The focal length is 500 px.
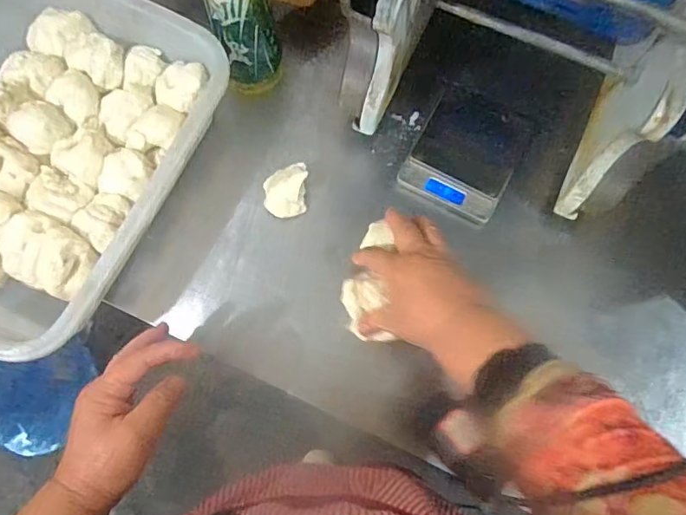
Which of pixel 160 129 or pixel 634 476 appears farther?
pixel 160 129

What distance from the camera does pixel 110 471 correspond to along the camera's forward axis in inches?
13.00

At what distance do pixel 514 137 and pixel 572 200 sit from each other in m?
0.099

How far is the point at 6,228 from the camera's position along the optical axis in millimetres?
452

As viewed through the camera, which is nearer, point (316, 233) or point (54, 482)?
point (54, 482)

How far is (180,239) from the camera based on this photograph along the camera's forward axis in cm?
55.0

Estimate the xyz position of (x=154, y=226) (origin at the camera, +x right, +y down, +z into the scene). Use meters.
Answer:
(-0.197, -0.031, 0.522)

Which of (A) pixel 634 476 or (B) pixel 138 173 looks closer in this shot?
(A) pixel 634 476

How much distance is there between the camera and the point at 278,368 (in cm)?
47.8

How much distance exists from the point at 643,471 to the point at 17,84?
1.995ft

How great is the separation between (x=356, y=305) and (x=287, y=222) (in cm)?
11.9

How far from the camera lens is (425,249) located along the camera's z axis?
0.431 metres

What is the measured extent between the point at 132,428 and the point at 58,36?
40.8 cm

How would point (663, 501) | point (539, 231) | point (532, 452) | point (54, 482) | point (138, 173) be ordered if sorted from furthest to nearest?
1. point (539, 231)
2. point (138, 173)
3. point (54, 482)
4. point (532, 452)
5. point (663, 501)

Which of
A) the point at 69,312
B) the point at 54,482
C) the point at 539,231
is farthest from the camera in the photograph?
the point at 539,231

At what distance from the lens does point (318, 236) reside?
1.701 feet

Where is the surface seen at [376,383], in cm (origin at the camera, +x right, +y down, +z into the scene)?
(3.2, 12.2, 47.1)

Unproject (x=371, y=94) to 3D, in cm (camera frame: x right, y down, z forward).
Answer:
(2.7, -15.4, 49.4)

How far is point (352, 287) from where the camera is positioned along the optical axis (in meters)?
0.466

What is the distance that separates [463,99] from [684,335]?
32.6 centimetres

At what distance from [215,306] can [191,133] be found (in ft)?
0.544

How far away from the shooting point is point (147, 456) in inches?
13.81

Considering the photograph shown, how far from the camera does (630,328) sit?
0.500 m
